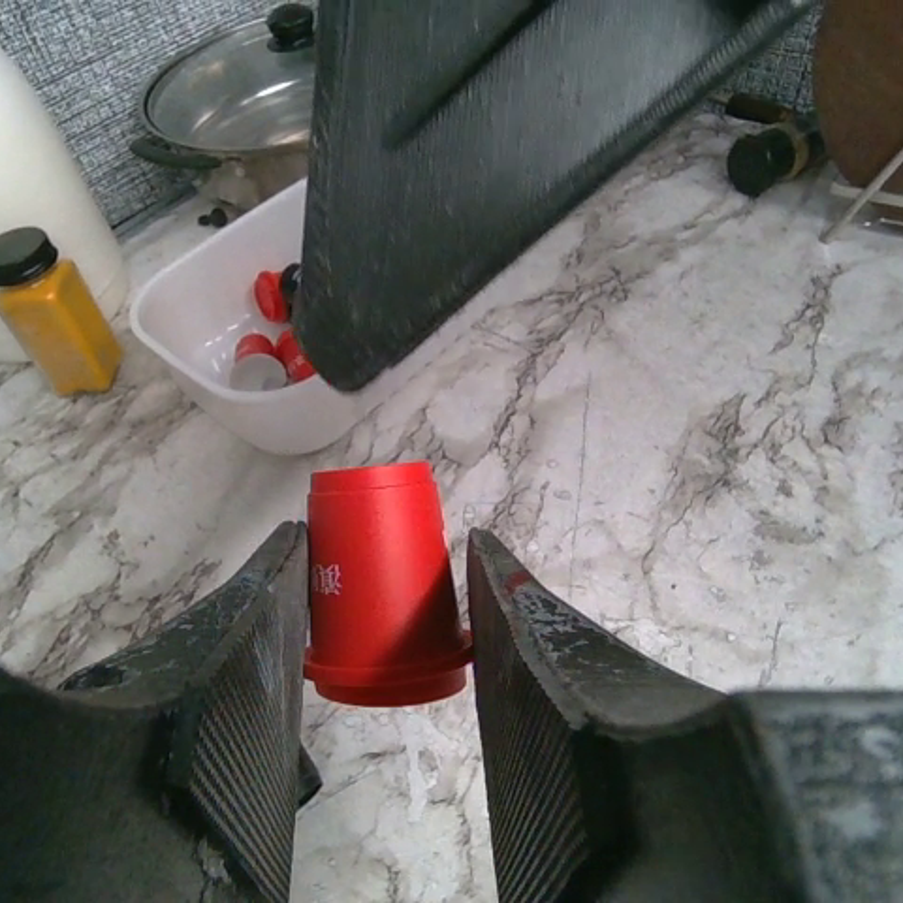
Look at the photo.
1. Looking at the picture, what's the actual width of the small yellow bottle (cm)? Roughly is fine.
5 centimeters
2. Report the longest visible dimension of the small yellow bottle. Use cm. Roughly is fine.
11 centimeters
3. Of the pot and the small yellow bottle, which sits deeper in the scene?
the pot
